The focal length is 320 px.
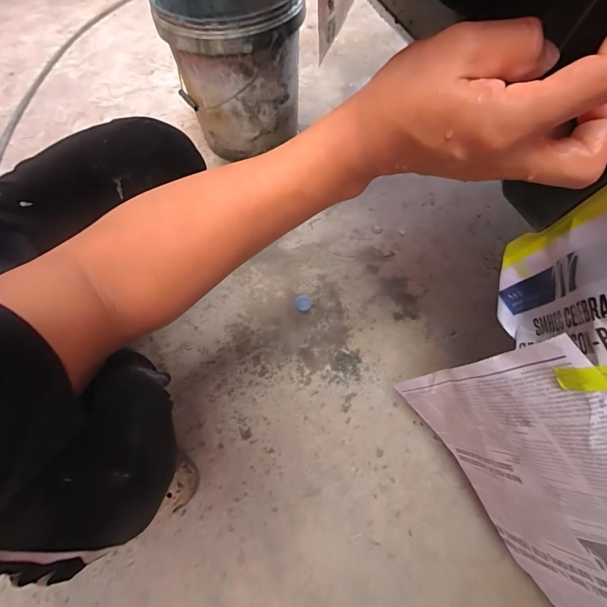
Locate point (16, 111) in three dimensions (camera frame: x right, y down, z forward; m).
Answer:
(-0.856, -0.574, 0.956)

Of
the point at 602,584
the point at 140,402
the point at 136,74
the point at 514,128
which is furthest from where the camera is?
the point at 136,74

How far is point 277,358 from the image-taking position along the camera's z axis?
0.622m

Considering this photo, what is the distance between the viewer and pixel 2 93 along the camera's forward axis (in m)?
0.981

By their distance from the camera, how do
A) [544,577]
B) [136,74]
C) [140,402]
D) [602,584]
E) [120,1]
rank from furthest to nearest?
[120,1] → [136,74] → [544,577] → [602,584] → [140,402]

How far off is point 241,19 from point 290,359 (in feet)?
2.034

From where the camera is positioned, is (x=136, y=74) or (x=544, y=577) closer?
(x=544, y=577)

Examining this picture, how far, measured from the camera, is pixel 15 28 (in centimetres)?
113.4

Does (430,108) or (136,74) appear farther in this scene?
(136,74)

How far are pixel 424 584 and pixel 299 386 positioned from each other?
33.9cm

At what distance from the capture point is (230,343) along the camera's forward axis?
25.12 inches

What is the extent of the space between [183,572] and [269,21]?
0.927 metres

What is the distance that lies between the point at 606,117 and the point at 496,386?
21.6 cm

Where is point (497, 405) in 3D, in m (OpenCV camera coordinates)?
(0.183, 0.097, 0.303)

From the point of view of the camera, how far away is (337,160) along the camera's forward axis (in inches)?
7.59

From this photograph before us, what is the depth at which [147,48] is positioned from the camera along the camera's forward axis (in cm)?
111.0

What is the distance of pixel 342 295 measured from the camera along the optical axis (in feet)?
2.222

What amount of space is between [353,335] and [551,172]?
0.494 m

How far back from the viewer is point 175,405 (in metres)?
0.583

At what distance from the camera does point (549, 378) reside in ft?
0.793

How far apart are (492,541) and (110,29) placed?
1.799 m

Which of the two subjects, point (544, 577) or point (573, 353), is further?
point (544, 577)

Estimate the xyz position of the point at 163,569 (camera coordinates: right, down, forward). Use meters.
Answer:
(-0.214, 0.406, 0.488)
